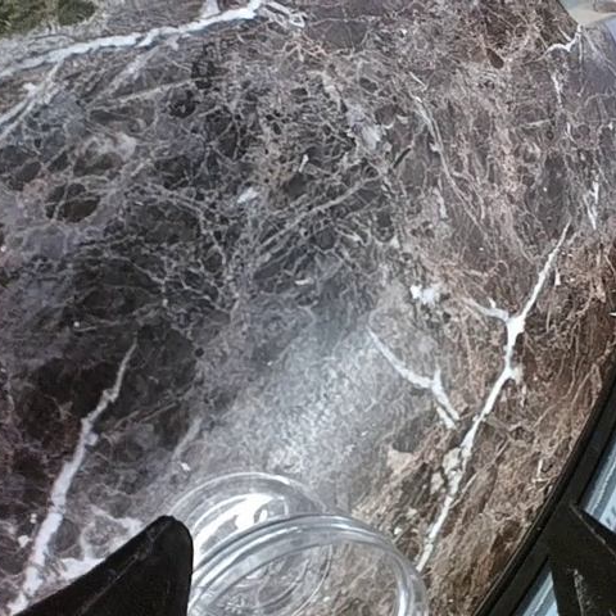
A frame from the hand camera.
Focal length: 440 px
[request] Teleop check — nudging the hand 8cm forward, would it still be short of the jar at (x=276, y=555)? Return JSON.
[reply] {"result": false}
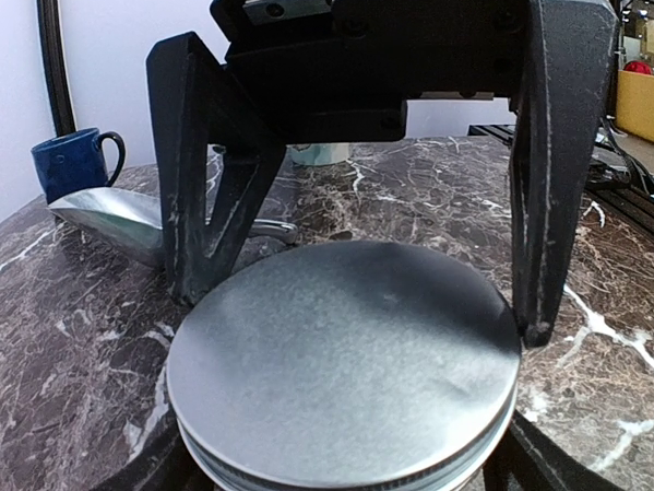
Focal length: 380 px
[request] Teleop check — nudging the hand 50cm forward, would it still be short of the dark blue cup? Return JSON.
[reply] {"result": false}
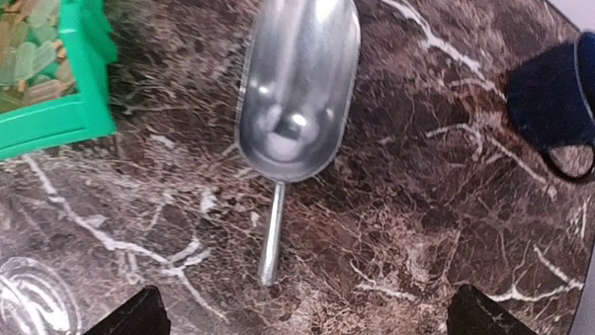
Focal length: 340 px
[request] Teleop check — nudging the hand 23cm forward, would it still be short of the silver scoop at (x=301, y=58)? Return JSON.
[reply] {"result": false}
